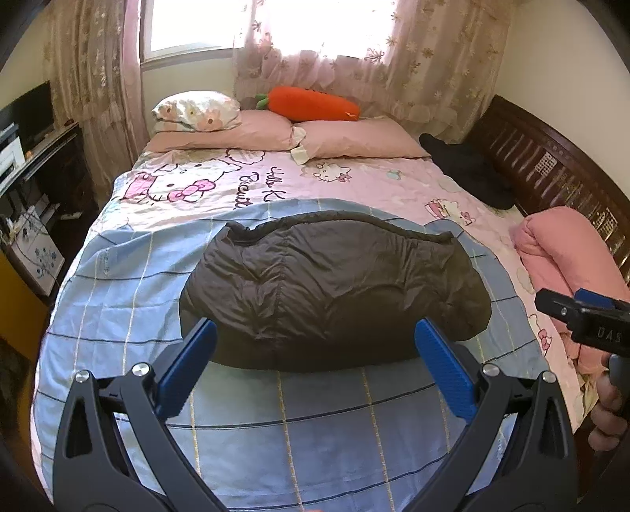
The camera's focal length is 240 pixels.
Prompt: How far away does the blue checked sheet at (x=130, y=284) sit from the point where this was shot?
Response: The blue checked sheet at (x=130, y=284) sits about 44.0 centimeters away.

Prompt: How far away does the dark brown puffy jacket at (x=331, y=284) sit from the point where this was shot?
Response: The dark brown puffy jacket at (x=331, y=284) sits about 37.7 centimeters away.

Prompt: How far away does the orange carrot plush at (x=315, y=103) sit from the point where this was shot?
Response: The orange carrot plush at (x=315, y=103) sits about 104.5 centimeters away.

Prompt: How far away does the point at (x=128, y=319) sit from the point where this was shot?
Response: The point at (x=128, y=319) sits about 38.5 centimeters away.

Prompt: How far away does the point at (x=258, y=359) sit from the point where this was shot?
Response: The point at (x=258, y=359) sits about 34.5 centimeters away.

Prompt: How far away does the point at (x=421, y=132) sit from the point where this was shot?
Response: The point at (x=421, y=132) sits about 128.5 centimeters away.

